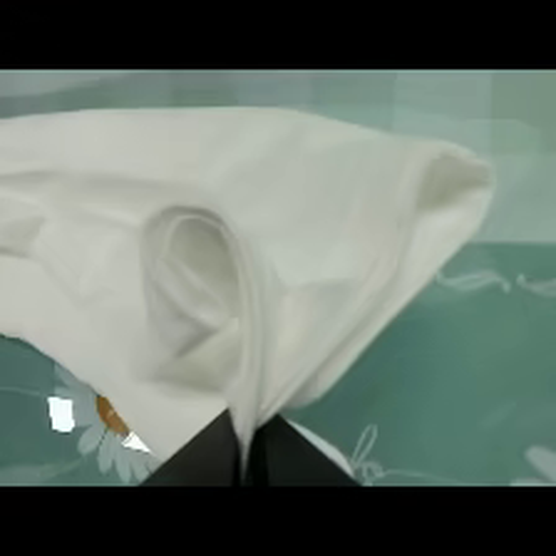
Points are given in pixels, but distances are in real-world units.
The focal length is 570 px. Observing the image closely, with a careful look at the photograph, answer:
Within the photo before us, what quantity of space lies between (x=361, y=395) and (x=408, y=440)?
0.115 ft

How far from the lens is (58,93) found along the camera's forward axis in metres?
0.342

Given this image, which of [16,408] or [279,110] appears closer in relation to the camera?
[279,110]

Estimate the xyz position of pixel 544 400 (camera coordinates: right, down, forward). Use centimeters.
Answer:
(14.3, 4.3, 26.9)

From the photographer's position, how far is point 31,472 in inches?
16.48

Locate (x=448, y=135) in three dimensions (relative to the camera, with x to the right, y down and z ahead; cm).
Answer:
(9.0, -7.6, 24.8)

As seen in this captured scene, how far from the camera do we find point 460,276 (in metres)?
0.267

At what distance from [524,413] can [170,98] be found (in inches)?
9.55

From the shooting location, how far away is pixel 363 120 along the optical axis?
263 mm

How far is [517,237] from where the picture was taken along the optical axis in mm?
250

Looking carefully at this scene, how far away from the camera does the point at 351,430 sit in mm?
325

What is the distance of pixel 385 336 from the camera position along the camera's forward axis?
0.295 meters

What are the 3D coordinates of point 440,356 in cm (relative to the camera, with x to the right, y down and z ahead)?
(10.0, 2.4, 28.6)

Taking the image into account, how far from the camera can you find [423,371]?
0.293 meters

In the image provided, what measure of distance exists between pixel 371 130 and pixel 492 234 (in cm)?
7.2

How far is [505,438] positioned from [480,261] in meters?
0.092

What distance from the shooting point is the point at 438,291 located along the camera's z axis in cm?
27.4

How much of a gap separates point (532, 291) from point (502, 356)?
3.5cm

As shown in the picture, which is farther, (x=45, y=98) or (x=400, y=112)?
(x=45, y=98)

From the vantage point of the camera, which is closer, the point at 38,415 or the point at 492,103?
the point at 492,103
